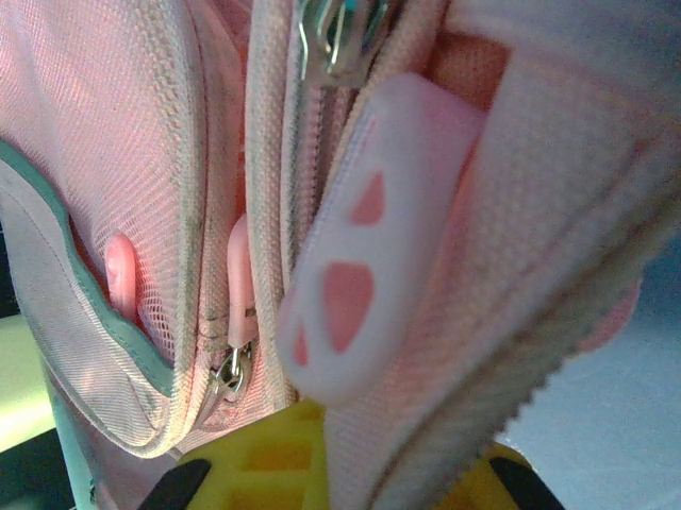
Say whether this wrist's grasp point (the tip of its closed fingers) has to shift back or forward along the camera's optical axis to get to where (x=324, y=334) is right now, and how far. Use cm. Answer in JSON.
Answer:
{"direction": "back", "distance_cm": 3.2}

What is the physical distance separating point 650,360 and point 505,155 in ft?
0.254

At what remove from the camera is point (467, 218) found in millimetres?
54

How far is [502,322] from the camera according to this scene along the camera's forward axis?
51mm

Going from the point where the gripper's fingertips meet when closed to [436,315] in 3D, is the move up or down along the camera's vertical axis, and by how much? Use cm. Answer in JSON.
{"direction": "up", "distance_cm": 2.7}

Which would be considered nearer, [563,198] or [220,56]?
[563,198]

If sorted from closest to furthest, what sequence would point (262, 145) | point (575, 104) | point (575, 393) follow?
point (575, 104)
point (262, 145)
point (575, 393)

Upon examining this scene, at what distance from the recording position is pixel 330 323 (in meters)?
0.061

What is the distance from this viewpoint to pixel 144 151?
104 mm

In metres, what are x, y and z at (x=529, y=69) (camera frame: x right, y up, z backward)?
(0.023, 0.023, -0.050)

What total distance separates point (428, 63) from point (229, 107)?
0.049m

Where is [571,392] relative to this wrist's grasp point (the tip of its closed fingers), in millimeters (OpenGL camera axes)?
(60, -1, -16)

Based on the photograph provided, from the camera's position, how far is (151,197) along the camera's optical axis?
0.352 ft

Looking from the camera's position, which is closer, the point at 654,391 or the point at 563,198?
the point at 563,198

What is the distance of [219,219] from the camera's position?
10.1 centimetres

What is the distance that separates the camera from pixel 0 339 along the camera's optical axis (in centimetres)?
44.2

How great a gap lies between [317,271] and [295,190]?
22 millimetres

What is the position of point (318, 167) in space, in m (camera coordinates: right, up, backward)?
(-0.004, 0.017, -0.076)

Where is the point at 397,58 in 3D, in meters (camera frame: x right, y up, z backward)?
(0.008, 0.029, -0.060)

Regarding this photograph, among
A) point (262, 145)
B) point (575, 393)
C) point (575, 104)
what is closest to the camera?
point (575, 104)

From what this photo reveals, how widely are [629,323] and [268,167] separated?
0.294 feet

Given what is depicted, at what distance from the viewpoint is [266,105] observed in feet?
0.240

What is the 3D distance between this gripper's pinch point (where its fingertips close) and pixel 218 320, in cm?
4.3

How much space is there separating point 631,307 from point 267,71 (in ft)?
0.296

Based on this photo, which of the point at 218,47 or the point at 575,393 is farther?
the point at 575,393

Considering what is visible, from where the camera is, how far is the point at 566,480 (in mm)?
115

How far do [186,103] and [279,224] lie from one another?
0.034m
